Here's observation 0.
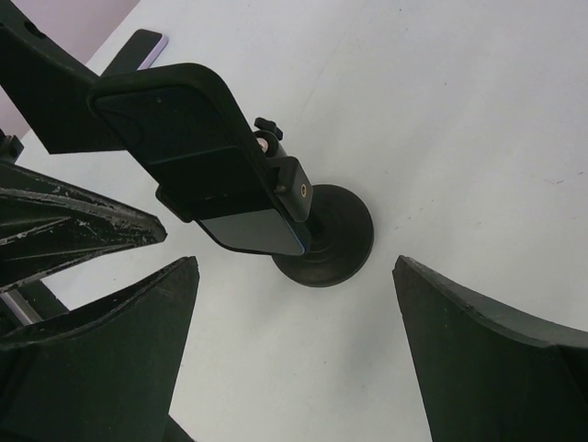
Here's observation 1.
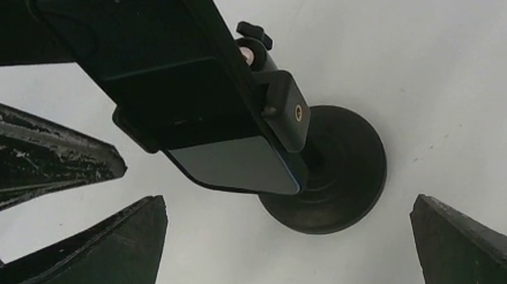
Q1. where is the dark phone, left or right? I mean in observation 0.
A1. left

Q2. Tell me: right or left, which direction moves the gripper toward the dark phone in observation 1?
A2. left

